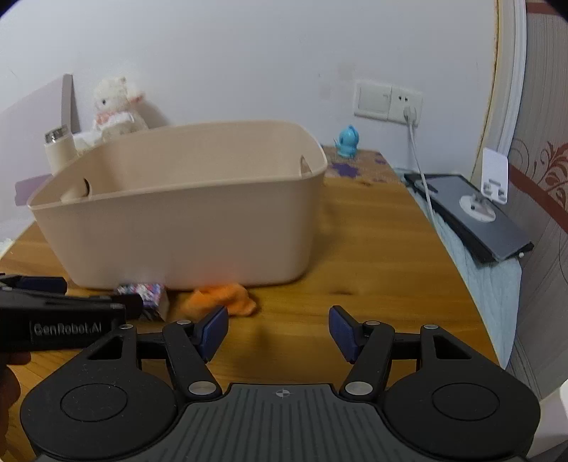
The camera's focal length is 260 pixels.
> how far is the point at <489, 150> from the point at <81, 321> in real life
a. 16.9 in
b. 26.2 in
b
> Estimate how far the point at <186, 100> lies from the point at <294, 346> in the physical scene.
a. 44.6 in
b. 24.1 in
b
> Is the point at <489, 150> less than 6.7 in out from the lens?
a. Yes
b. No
b
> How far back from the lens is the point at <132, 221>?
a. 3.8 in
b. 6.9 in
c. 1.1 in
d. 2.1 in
b
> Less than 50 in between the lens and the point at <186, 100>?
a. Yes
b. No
a
